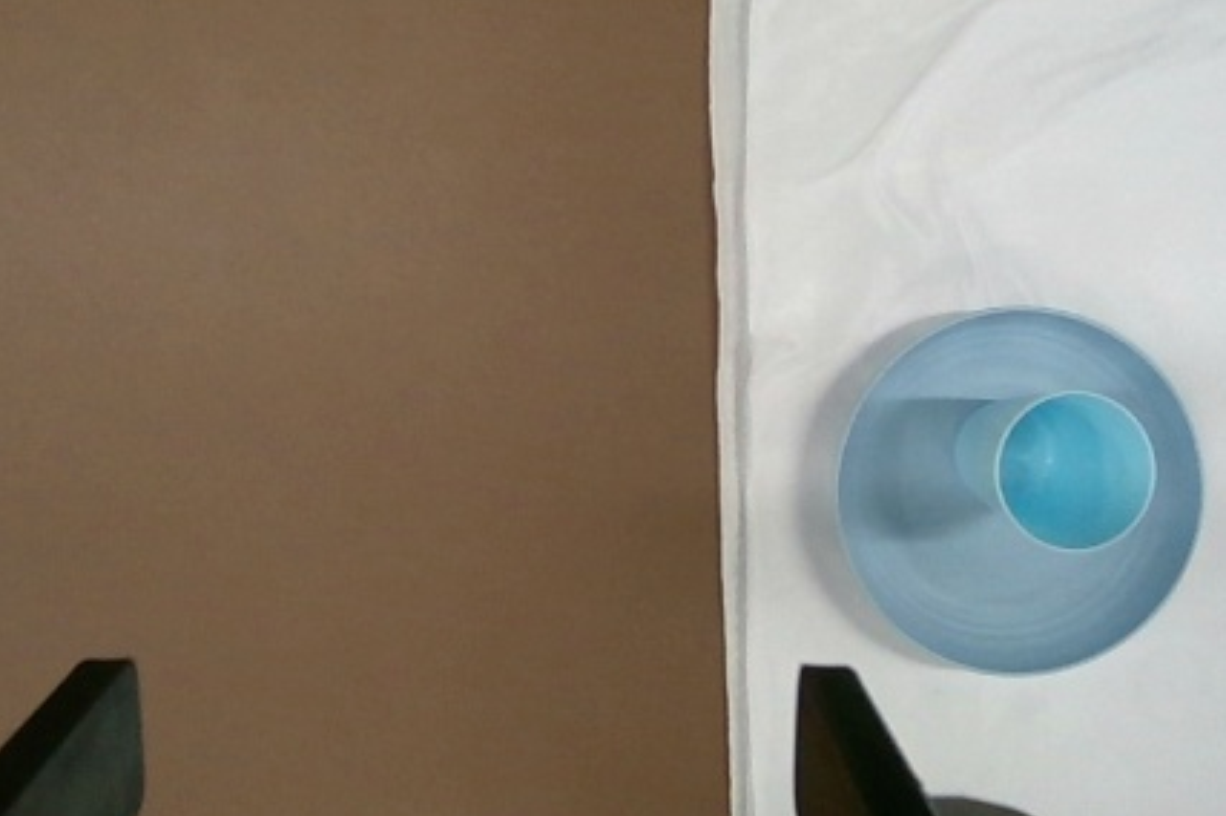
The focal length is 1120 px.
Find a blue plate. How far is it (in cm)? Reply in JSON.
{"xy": [1009, 604], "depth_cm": 60.6}
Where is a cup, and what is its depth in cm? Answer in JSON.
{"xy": [1060, 461], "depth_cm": 58.0}
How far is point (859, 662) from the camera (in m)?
0.62
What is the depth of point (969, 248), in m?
0.61
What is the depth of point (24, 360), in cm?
62.2
